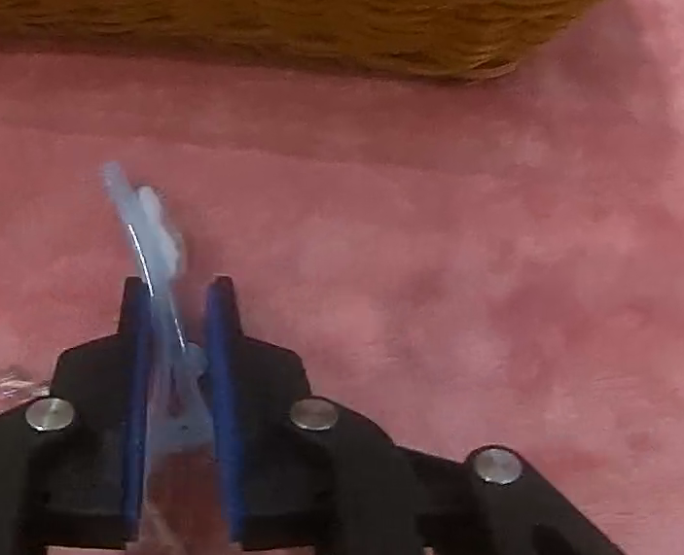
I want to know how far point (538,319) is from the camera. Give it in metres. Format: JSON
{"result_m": 0.136}

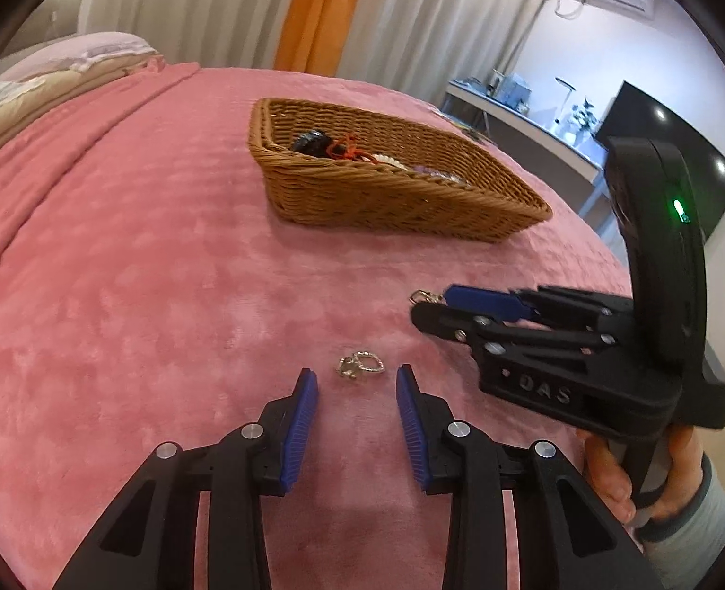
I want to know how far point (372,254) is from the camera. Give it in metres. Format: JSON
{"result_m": 0.203}

